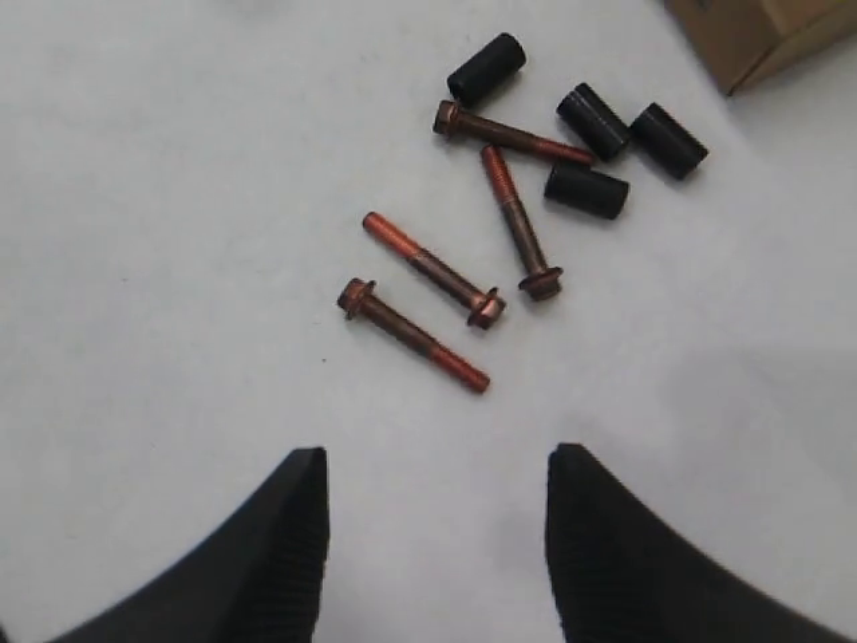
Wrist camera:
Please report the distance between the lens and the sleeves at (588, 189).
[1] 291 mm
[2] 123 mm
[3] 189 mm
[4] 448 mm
1
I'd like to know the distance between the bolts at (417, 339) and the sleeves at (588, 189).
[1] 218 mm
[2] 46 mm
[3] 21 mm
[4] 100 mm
4
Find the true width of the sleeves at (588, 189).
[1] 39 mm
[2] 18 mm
2
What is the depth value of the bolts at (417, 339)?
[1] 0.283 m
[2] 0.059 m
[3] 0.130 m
1
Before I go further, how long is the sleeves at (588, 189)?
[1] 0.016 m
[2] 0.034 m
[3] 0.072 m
2
